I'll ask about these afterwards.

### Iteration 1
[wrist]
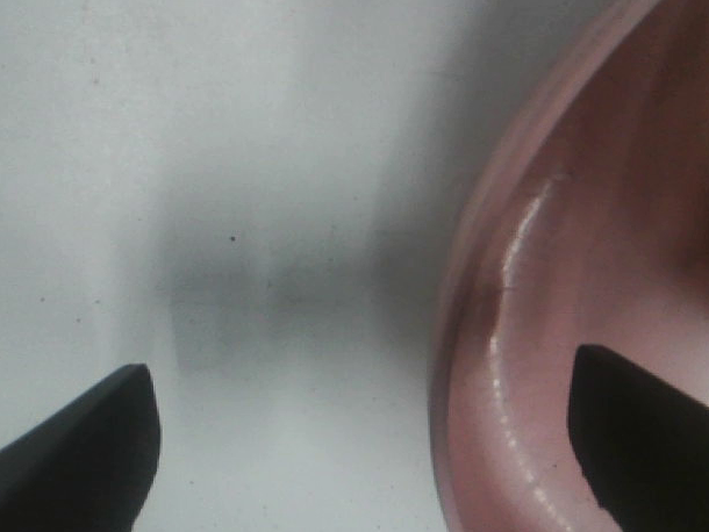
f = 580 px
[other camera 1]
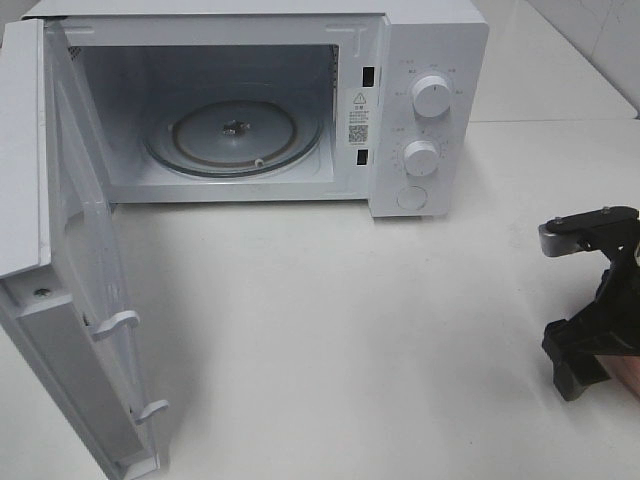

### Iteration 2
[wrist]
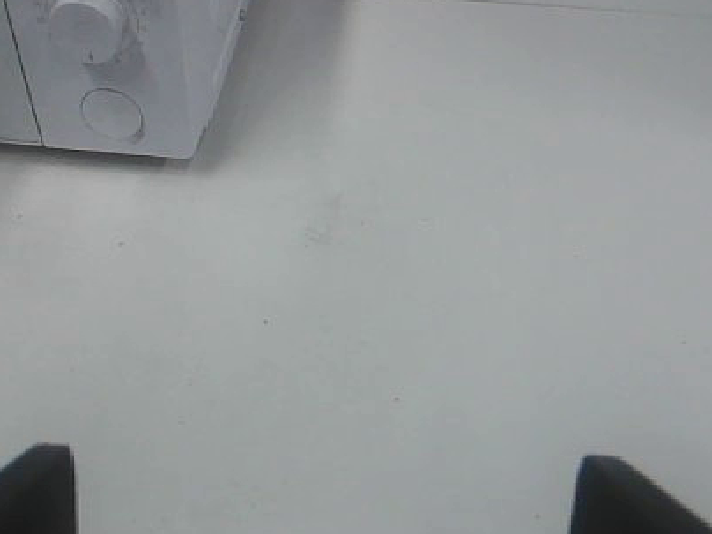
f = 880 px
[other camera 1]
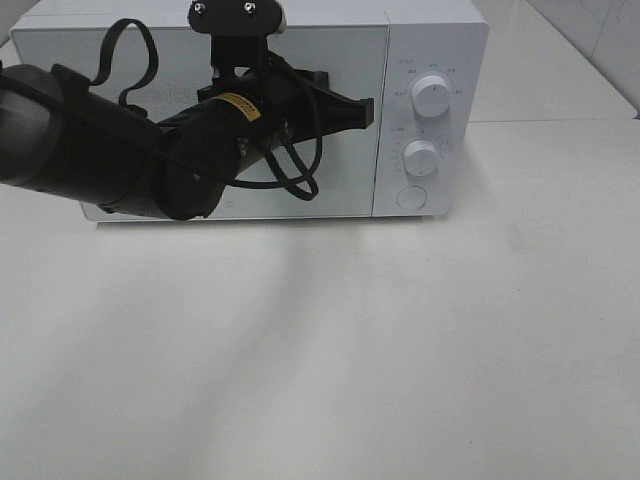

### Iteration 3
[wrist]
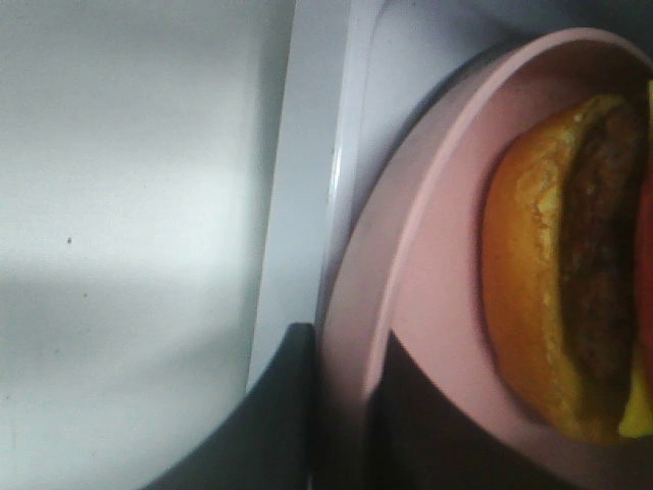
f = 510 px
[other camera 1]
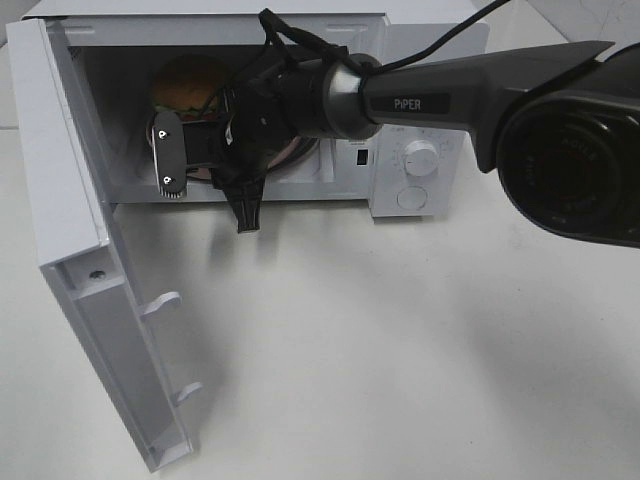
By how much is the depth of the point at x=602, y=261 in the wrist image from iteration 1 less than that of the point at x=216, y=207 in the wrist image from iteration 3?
0.024m.

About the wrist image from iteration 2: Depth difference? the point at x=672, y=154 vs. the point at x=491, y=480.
0.168m.

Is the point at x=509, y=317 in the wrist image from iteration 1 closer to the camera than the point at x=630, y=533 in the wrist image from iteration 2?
No.

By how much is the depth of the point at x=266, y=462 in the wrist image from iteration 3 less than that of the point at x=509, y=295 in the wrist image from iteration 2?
0.412m.

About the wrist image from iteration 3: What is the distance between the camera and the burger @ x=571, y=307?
0.137m.

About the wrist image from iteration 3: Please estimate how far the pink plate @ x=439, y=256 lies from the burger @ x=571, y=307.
0.037m.

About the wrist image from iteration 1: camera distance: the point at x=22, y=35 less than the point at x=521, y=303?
Yes.

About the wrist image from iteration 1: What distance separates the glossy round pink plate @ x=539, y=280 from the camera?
0.132m.

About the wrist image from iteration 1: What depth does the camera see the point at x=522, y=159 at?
0.120m.

